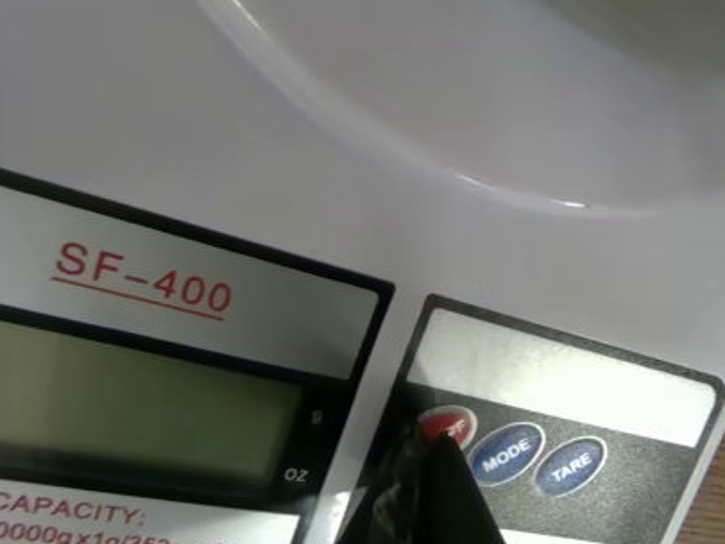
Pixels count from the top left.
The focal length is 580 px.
What's the spatial distance between the grey display at (97, 383) and the red button at (448, 421)? 5.4 centimetres
Where along the depth axis is pixel (631, 532), counting from the camera? 11.3 centimetres
I'd like the distance from the camera to the grey display at (97, 383). 8.8 centimetres
What is the direct line distance between pixel (260, 127) and pixel (305, 255)? 1.9 centimetres
Tell me how far into the scene pixel (74, 305) sits, measured from the camera. 8.5 centimetres
camera to the red button at (448, 421) distance pls 10.0 centimetres
Give me the range from the camera to pixel (260, 127). 8.5 centimetres
